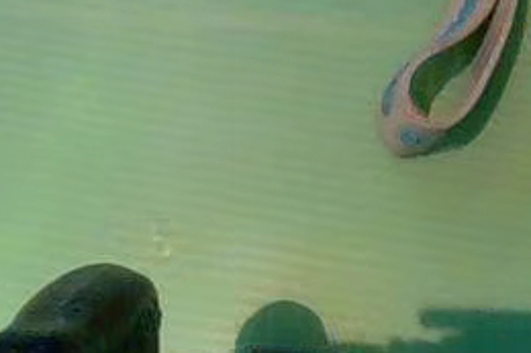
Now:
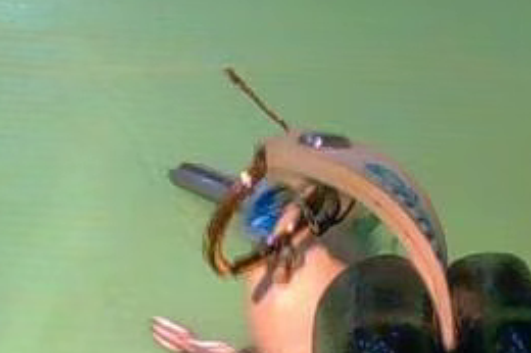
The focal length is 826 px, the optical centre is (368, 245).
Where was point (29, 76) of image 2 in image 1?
[31, 2]
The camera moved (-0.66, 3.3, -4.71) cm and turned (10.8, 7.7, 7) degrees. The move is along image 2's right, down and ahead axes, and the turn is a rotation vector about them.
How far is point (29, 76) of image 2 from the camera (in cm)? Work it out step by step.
Same point in image 1: (31, 2)
Lens distortion: small
With the camera's turn undone = (31, 2) rotated by (-10.8, -7.7, -7) degrees = (-112, 204)
Shift in x = -112 - 29 = -141 px
Pixels from centre = -112 - 368 = -480 px
Depth = (focal length · move right - pixels from centre · move ahead) / shift = (826 · (-0.66) - (-480) · (-4.71)) / (-141) = (-545.16 - 2260.8) / (-141) = -2805.96 / (-141) = 19.9 cm
